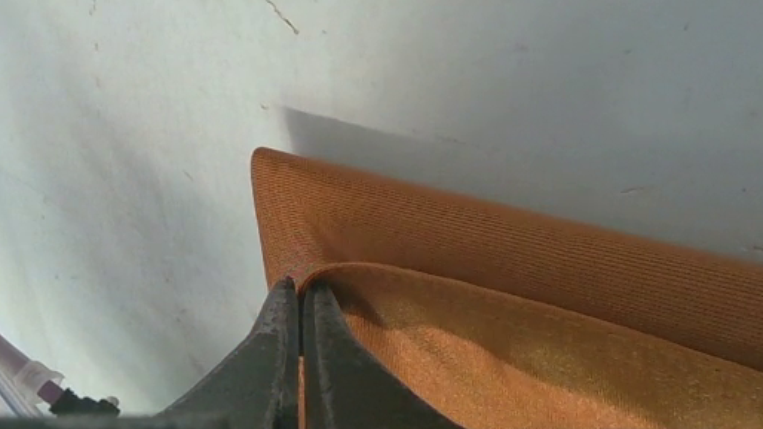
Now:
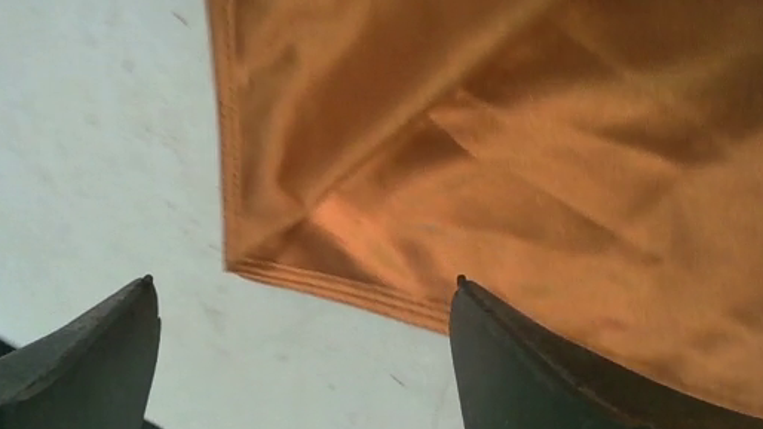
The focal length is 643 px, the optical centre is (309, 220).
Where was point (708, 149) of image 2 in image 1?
out of view
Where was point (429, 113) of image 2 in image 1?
out of view
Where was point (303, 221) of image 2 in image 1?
out of view
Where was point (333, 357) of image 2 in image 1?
out of view
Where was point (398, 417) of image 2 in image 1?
out of view
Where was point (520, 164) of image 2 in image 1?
out of view
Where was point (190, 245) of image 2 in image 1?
out of view
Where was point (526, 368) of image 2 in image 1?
on the gripper
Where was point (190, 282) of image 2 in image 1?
out of view
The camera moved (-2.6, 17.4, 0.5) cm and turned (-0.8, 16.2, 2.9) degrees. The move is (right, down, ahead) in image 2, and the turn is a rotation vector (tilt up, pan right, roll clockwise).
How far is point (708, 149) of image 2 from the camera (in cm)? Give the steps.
Same point in image 1: out of view, so can't triangulate
Depth by eye ≈ 16.6 cm
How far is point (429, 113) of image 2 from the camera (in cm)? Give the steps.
Same point in image 1: out of view, so can't triangulate
Depth by eye ≈ 20.0 cm
